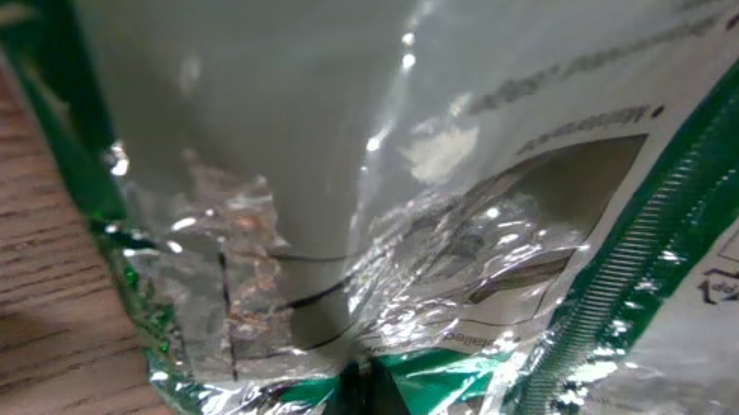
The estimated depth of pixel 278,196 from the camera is 2.6 inches.
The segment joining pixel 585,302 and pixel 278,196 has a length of 3.0 inches.
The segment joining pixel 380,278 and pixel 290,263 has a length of 0.6 inches.
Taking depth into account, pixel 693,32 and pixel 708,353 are 3.2 inches apart.
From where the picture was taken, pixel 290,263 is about 2.9 inches away.
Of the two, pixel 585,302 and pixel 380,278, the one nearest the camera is pixel 380,278.
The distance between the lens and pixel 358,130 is 2.6 inches.
